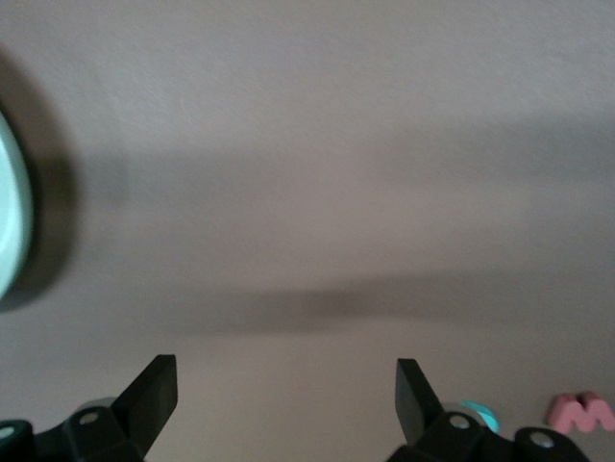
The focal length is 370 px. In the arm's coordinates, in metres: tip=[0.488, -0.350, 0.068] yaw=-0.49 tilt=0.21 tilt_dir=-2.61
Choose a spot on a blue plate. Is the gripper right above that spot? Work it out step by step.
Blue plate: at (15, 194)
Where the gripper would land: (307, 301)
Error right in the picture ≈ -0.156 m
Error up in the picture ≈ 0.074 m
Picture right, in the arm's axes = (cos(yaw), sin(yaw)) = (cos(-0.49), sin(-0.49)) = (0.882, -0.471)
Picture up, in the arm's axes = (-sin(yaw), cos(yaw)) = (0.471, 0.882)
Move = error right × picture right + error up × picture up = -0.156 × (0.882, -0.471) + 0.074 × (0.471, 0.882) = (-0.103, 0.139) m
Goal = tip + move = (0.488, -0.350) + (-0.103, 0.139) = (0.385, -0.211) m
Distance to move = √((-0.103)² + 0.139²) = 0.173 m
Lined up (within 0.02 m)? 0.173 ≥ 0.02, so no
